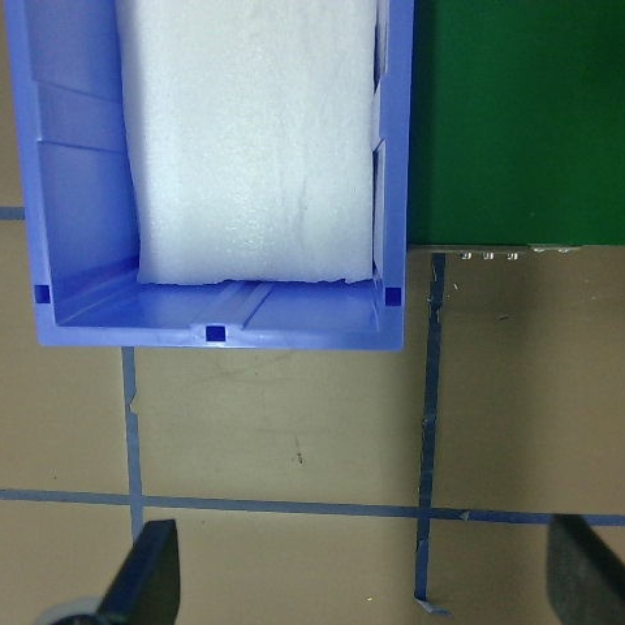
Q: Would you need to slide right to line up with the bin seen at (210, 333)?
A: no
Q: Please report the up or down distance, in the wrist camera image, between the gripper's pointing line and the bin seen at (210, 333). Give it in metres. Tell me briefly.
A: That's 0.028 m up, gripper frame.
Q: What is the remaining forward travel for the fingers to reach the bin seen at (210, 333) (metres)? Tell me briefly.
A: Looks like 0.169 m.
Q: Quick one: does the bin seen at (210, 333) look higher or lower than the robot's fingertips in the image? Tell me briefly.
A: The bin seen at (210, 333) is higher in the image.
